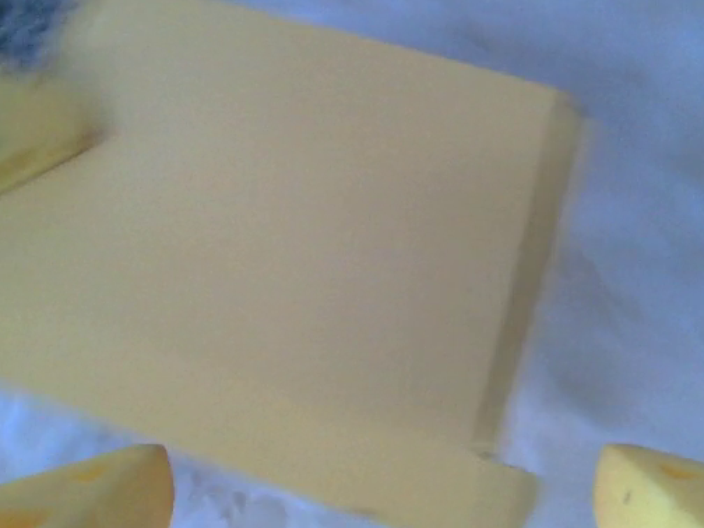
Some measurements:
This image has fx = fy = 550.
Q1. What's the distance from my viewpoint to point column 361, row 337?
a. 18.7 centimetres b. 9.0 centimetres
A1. a. 18.7 centimetres

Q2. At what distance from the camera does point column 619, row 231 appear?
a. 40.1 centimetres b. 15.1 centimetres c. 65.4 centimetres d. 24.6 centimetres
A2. d. 24.6 centimetres

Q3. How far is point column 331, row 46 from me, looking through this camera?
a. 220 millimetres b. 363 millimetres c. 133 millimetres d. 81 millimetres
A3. a. 220 millimetres

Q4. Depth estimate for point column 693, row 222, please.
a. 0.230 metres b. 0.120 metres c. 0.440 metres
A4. a. 0.230 metres

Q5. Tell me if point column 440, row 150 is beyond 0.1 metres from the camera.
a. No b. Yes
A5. b. Yes

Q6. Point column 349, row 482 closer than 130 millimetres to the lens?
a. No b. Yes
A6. a. No

